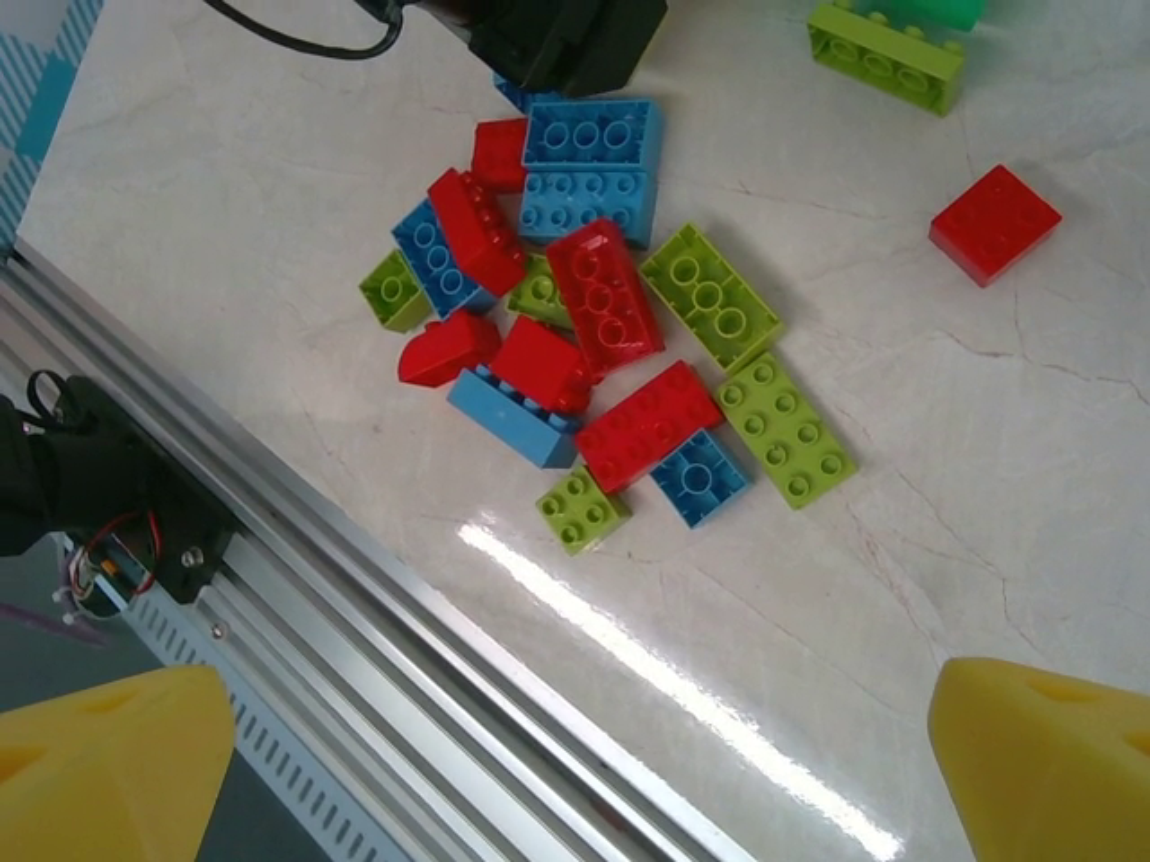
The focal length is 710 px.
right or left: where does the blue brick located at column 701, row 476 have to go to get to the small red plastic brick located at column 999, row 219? Right
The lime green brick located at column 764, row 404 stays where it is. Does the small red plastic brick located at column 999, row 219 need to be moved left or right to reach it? Left
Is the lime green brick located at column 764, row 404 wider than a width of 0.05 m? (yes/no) No
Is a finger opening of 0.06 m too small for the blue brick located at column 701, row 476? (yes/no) No
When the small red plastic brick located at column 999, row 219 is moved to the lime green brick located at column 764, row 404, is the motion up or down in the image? Down
